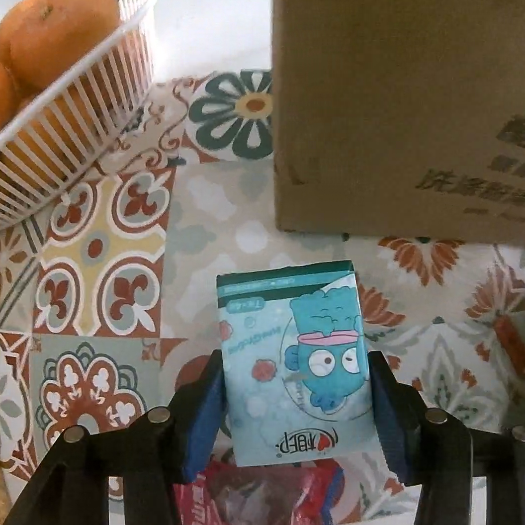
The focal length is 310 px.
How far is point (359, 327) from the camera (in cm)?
10.4
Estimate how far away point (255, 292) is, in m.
0.11
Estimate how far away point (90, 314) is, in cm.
13.7
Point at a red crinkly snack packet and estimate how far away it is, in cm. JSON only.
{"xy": [276, 508], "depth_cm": 10.0}
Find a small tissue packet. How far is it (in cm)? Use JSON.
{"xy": [299, 396], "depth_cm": 9.6}
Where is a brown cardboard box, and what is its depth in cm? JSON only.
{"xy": [470, 91], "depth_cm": 5.8}
